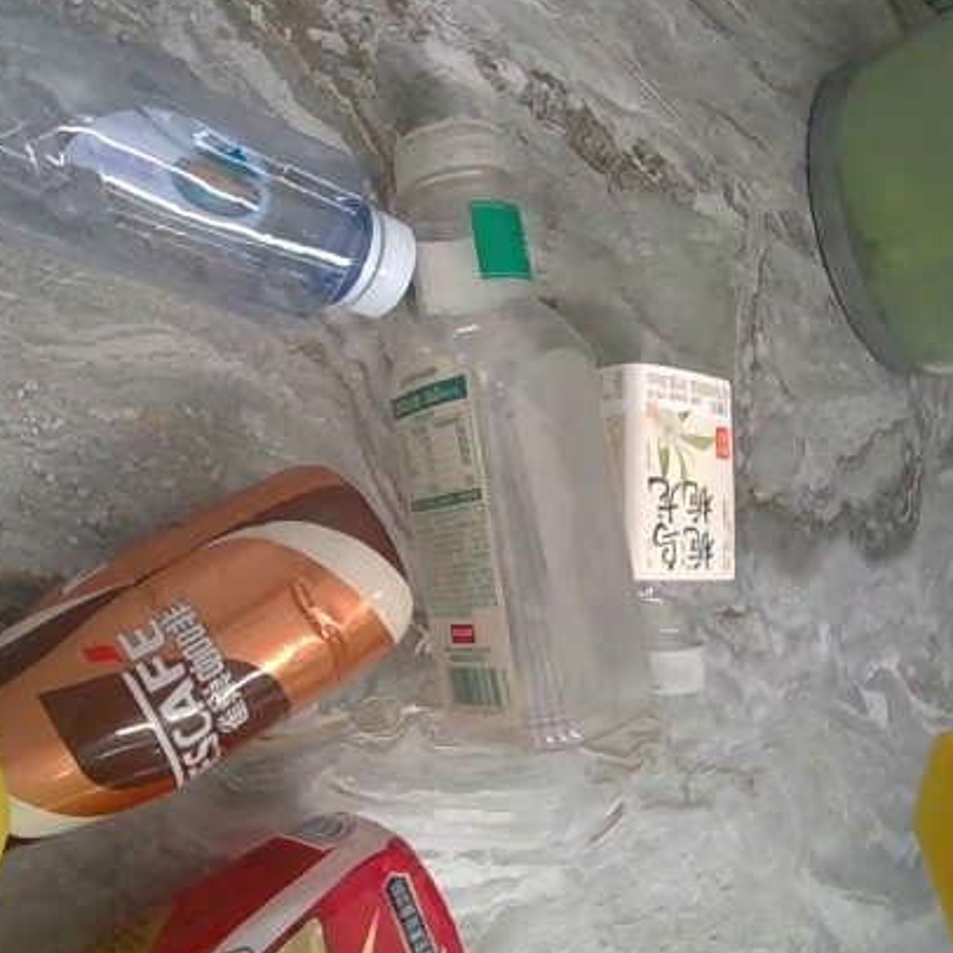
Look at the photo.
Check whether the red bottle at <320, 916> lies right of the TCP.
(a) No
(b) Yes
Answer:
a
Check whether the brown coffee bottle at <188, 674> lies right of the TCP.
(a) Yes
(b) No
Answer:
b
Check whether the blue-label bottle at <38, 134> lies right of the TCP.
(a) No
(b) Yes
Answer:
a
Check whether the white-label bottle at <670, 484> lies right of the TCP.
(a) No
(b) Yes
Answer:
b
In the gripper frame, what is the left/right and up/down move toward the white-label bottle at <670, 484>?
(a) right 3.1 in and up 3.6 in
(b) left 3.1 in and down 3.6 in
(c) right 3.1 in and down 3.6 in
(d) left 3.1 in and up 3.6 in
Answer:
c
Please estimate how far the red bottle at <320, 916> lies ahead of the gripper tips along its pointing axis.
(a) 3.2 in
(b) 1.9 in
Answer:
a
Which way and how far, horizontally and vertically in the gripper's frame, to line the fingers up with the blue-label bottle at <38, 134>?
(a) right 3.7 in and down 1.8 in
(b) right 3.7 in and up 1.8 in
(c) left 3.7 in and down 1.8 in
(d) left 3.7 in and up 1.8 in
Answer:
d
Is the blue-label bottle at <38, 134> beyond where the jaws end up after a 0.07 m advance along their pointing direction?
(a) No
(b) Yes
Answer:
b
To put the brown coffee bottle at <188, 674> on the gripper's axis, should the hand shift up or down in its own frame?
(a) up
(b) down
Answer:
b
